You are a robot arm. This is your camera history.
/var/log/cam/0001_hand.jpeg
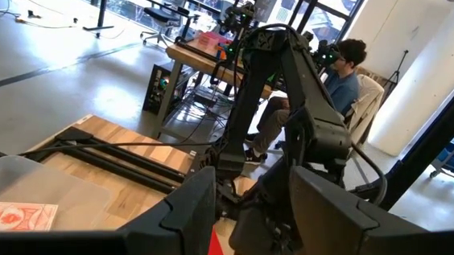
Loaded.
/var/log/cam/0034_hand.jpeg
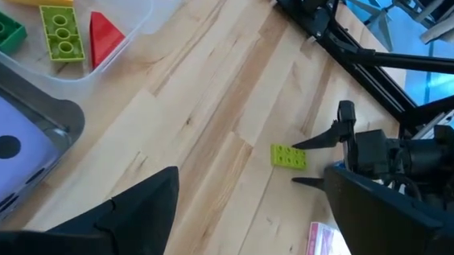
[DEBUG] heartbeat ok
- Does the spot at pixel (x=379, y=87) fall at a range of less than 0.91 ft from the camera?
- No.
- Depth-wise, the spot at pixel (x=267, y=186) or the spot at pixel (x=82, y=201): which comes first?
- That would be the spot at pixel (x=82, y=201).
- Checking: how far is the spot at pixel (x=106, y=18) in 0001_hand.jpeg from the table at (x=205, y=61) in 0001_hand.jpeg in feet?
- Looks like 12 ft.
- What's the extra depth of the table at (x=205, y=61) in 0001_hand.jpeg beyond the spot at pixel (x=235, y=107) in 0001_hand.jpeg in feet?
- Something like 4 ft.
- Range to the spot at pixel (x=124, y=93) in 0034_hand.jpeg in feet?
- The depth is 1 ft.
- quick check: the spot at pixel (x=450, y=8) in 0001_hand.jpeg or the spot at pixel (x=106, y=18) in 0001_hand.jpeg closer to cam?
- It's the spot at pixel (x=450, y=8) in 0001_hand.jpeg.
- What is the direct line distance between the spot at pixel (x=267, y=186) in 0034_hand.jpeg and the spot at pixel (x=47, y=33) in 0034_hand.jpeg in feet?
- It comes to 1 ft.
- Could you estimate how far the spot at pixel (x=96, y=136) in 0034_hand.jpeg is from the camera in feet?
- Depth: 1 ft.
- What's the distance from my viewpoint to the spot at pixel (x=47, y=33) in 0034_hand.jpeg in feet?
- I'd estimate 1 ft.
